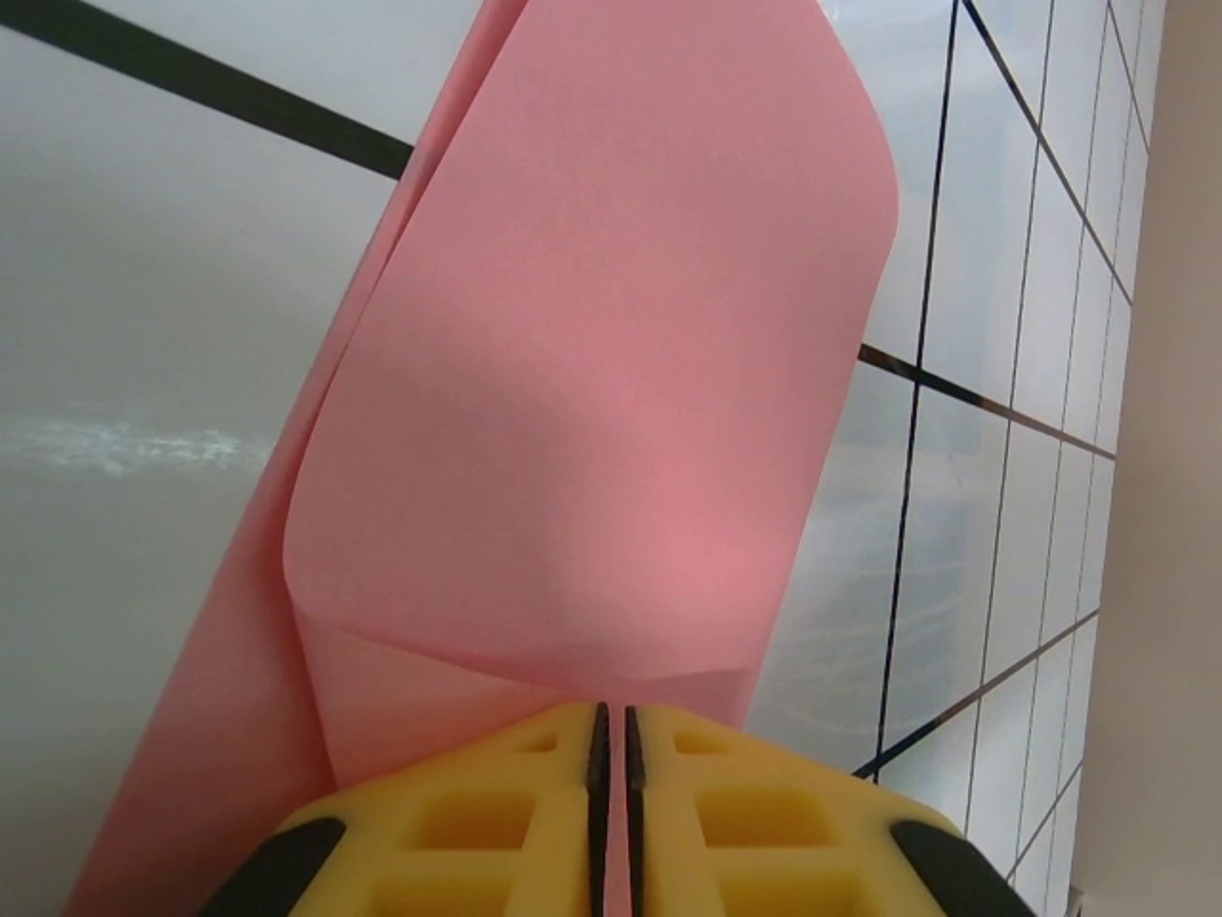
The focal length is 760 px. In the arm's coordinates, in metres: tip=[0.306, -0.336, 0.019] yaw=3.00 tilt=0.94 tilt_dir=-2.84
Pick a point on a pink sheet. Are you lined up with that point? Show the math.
Pink sheet: at (531, 497)
Going straight down, the gripper lands at: (562, 717)
Error right in the image ~ -0.006 m
Error up in the image ~ 0.030 m
Image right, in the arm's axes = (cos(yaw), sin(yaw)) = (cos(3.00), sin(3.00)) = (-0.990, 0.141)
Image up, in the arm's axes = (-sin(yaw), cos(yaw)) = (-0.141, -0.990)
Move = error right * image right + error up * image up = -0.006 * (-0.990, 0.141) + 0.030 * (-0.141, -0.990) = (0.002, -0.031) m
Target = tip + move = (0.306, -0.336) + (0.002, -0.031) = (0.308, -0.367) m
Distance to move = sqrt(0.002**2 + (-0.031)**2) = 0.031 m
Lined up (within 0.02 m)? 0.031 >= 0.02, so no
